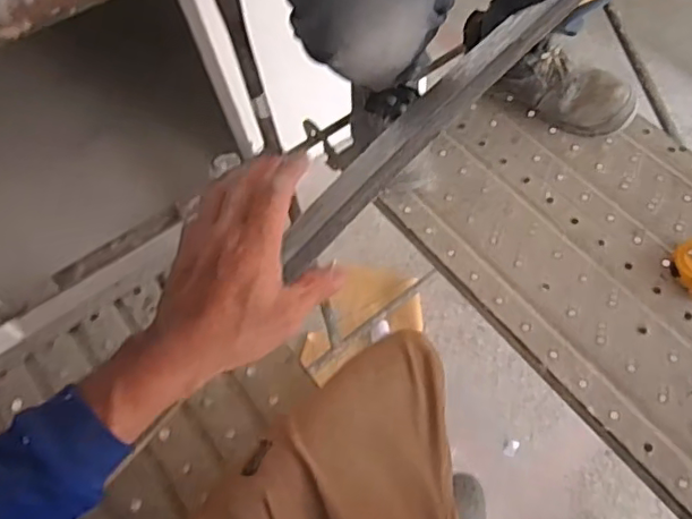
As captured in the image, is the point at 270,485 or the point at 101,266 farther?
the point at 101,266

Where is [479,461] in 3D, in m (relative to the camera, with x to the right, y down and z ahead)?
(0.432, 0.635, 2.044)

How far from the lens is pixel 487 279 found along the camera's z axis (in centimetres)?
86.3

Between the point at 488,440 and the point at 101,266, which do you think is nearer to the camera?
the point at 101,266

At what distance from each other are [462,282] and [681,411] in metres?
0.315

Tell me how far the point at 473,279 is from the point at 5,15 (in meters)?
0.604

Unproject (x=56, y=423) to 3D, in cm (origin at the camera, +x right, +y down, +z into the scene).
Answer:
(-16.8, 9.6, 42.6)

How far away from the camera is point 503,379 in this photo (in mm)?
2103

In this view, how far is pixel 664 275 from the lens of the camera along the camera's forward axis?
819 mm

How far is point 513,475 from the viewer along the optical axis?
1.992 meters

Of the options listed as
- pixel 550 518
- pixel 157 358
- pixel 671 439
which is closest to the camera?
pixel 157 358

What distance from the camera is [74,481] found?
1.381 feet

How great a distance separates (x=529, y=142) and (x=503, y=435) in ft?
4.314

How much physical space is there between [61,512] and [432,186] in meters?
0.670

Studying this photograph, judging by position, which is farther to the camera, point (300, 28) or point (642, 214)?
point (642, 214)

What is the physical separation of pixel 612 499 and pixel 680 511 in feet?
4.380

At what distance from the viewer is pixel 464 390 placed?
214.1 cm

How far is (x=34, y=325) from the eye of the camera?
952 millimetres

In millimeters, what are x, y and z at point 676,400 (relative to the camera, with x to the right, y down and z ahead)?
(396, 169, 733)

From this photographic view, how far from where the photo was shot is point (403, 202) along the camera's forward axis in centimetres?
95.6

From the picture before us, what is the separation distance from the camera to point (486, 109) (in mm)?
1031

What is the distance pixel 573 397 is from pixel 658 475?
12.4 centimetres

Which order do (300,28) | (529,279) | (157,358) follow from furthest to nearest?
(529,279), (300,28), (157,358)
